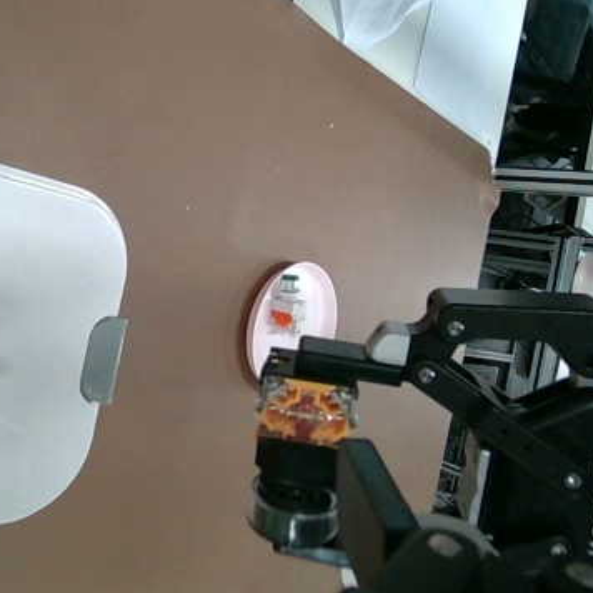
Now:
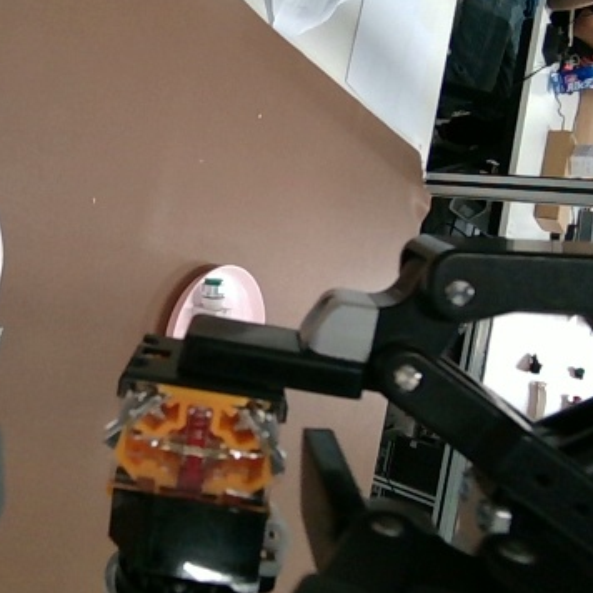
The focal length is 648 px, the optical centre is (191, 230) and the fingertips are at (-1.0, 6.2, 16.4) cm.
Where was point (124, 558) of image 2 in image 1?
[264, 476]
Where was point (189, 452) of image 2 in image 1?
[302, 416]
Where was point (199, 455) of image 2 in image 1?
[308, 418]
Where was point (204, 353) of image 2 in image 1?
[309, 360]
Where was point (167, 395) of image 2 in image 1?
[289, 384]
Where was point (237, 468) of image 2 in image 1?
[330, 425]
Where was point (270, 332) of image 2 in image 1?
[347, 346]
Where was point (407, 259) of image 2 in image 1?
[430, 302]
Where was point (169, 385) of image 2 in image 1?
[290, 378]
